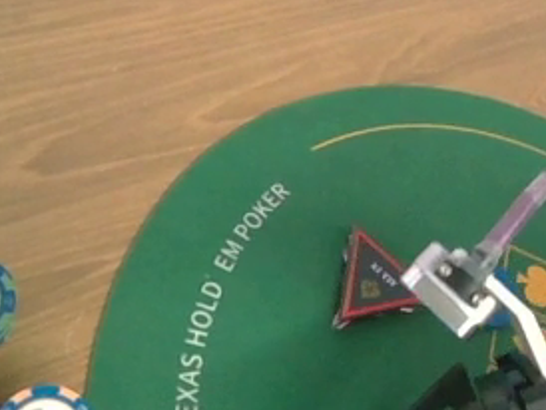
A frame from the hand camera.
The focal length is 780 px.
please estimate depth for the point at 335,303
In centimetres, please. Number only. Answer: 44.2
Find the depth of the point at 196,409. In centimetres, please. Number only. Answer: 38.8
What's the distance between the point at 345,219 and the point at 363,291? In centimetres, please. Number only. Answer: 5.4
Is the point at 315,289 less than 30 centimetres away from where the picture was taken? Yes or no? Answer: No.
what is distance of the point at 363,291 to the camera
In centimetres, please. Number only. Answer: 43.9
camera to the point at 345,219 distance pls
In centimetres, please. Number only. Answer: 47.6
